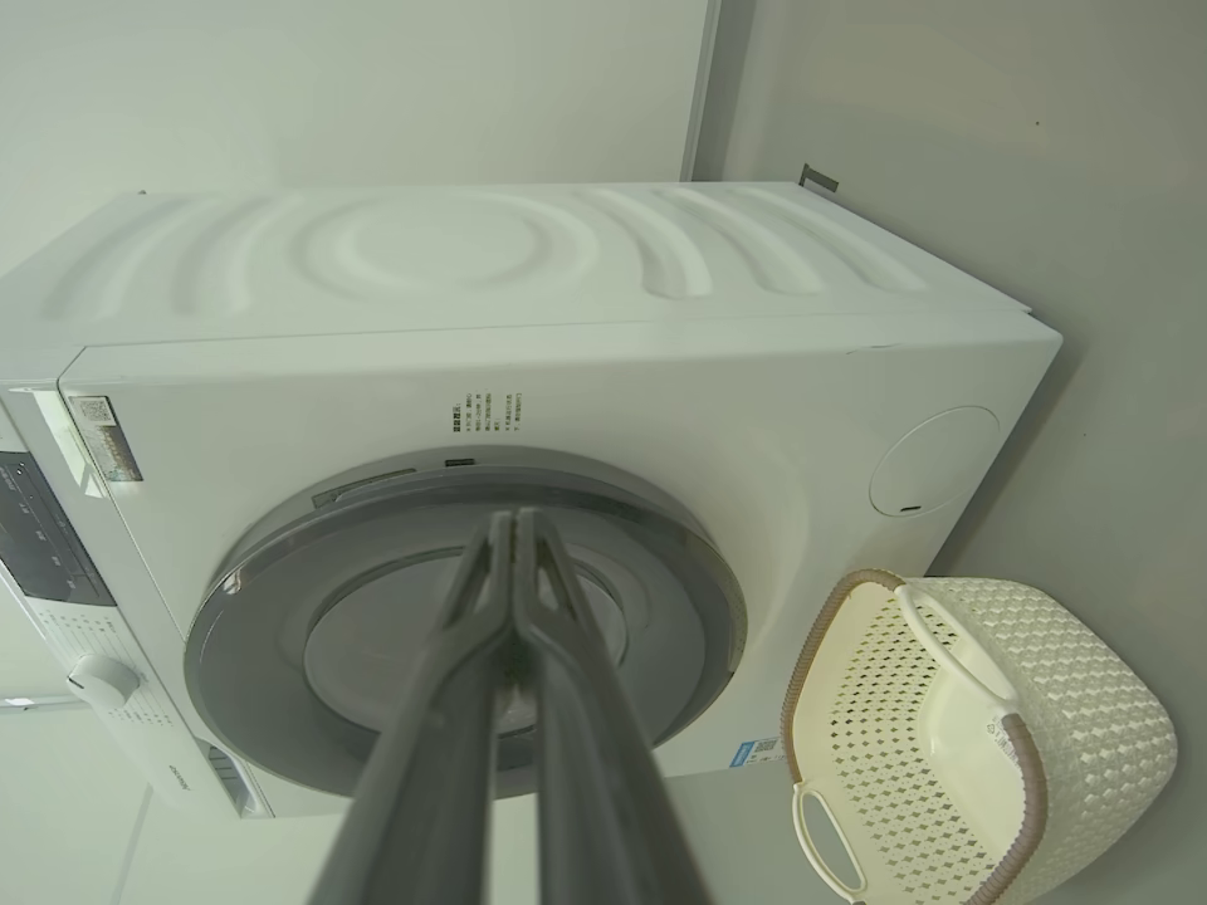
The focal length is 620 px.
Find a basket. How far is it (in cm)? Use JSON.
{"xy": [951, 796], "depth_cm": 55.8}
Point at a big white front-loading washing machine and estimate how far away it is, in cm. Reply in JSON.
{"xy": [229, 412], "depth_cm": 38.1}
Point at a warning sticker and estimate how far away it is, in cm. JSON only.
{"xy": [755, 749], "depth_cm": 71.6}
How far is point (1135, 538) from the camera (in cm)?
40.0
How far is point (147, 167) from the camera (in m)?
0.806
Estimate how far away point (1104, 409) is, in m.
0.404
